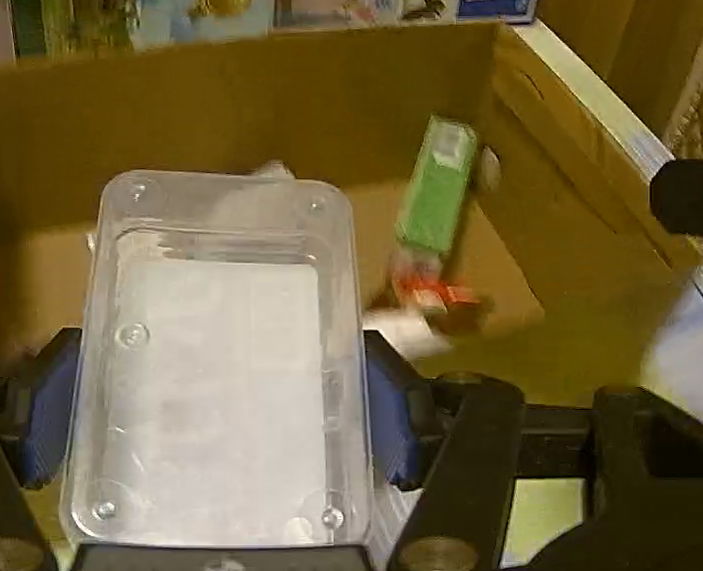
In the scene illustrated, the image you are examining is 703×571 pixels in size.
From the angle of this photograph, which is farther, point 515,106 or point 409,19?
point 409,19

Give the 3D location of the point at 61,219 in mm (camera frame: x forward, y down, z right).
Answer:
(436, -39, -180)

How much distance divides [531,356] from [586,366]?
0.166ft

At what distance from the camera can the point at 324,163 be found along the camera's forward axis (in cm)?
47.7

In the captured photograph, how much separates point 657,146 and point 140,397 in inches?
22.69

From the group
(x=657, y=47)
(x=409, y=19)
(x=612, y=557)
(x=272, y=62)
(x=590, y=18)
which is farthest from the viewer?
(x=657, y=47)

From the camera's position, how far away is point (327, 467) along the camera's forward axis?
0.439 ft

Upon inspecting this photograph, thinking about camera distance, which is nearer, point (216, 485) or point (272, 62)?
point (216, 485)

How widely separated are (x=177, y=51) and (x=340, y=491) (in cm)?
30.6

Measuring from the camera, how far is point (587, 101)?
2.072 feet

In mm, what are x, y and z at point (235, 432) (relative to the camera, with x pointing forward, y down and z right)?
(134, 27, -21)

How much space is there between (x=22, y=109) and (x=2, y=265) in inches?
4.17

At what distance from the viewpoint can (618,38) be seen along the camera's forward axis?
3.106 feet

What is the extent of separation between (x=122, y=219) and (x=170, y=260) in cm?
1.4

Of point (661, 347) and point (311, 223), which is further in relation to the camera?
point (661, 347)

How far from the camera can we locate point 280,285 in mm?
152

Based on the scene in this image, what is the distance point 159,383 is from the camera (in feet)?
0.45

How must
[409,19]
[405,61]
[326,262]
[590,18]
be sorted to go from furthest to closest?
[590,18] > [409,19] > [405,61] > [326,262]

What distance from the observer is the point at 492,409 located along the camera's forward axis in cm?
10.1

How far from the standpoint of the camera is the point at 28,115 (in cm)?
36.8

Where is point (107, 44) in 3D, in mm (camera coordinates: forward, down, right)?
(520, -182, -184)

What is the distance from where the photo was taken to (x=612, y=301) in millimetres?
301

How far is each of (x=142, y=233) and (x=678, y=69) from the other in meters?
1.12
